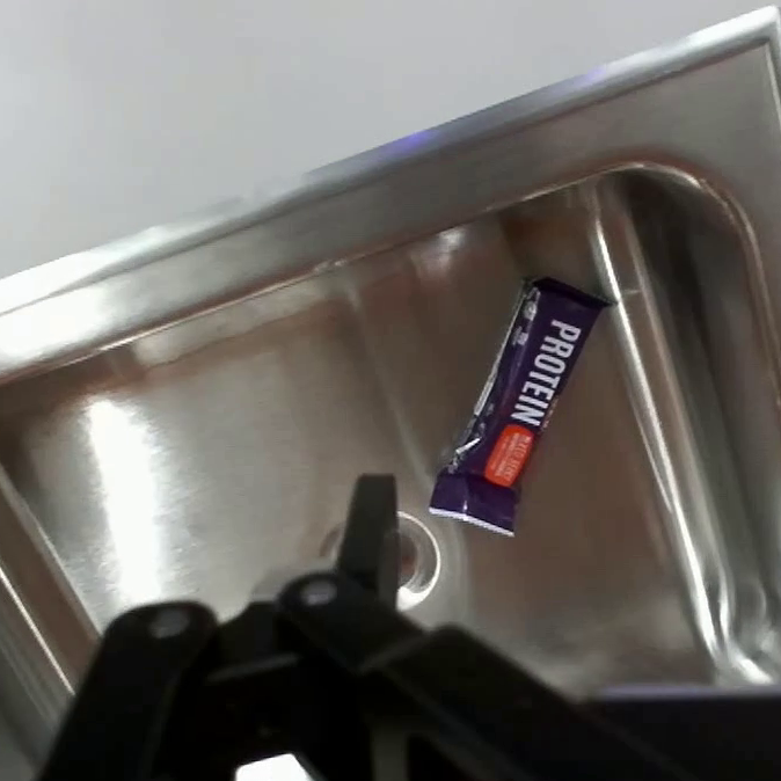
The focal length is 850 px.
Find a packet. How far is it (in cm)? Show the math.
Position in the image: (522, 400)
Edge pixels: (468, 521), (565, 284)
Size in pixels = √((565 − 468)² + (521 − 284)²) = 256 px
Actual size ≈ 13.5 cm
Distance = focal length × actual size / size in pixels = 850 × 13.5 / 256 = 44.8 cm
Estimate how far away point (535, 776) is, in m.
0.07
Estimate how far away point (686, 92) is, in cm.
31.1
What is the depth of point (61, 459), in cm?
44.1
